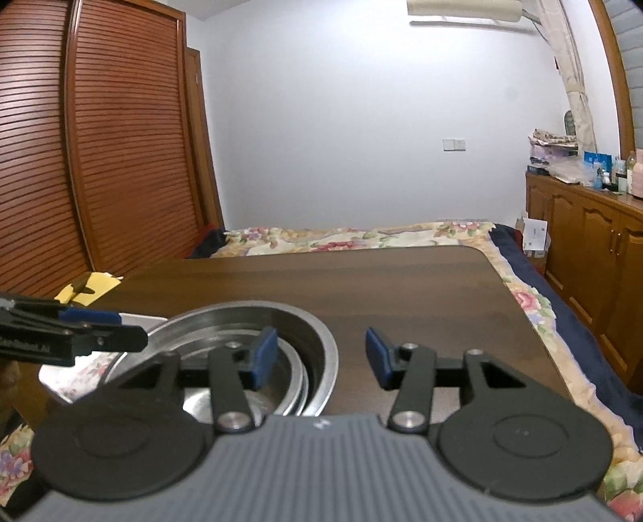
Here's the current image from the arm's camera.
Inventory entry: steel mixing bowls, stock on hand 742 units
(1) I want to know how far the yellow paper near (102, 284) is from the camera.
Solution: 0.71 metres.
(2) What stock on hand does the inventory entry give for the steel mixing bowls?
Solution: 742 units
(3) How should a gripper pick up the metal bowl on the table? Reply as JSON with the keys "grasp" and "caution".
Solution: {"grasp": "pinch the rim with one finger inside and one outside", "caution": "keep it level and grip firmly, as smooth metal can slip"}
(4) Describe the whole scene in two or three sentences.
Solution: A gripper with blue-tipped fingers is held over a brown table with metal bowls on it. Behind the table is a bed with a floral cover, set against a plain white wall. Wooden louvred doors stand on the left and a wooden cabinet with items on top is on the right.
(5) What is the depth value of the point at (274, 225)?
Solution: 2.35 metres.
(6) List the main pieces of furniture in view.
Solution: Table, bed, louvred wardrobe, wooden cabinet
